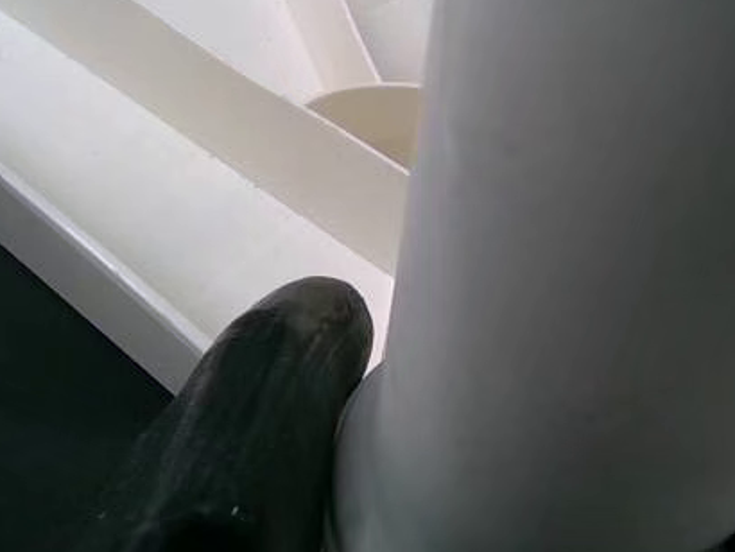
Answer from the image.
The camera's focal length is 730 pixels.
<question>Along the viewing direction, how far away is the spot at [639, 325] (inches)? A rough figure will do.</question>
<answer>2 inches</answer>
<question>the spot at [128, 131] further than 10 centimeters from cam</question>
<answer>yes</answer>
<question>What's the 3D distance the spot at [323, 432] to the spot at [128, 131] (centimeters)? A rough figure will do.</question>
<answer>16 centimeters</answer>
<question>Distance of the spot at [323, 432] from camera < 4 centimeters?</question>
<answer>no</answer>
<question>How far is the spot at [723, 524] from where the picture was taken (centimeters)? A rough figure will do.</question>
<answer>6 centimeters</answer>
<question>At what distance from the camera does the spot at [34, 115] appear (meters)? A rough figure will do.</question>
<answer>0.20 meters</answer>
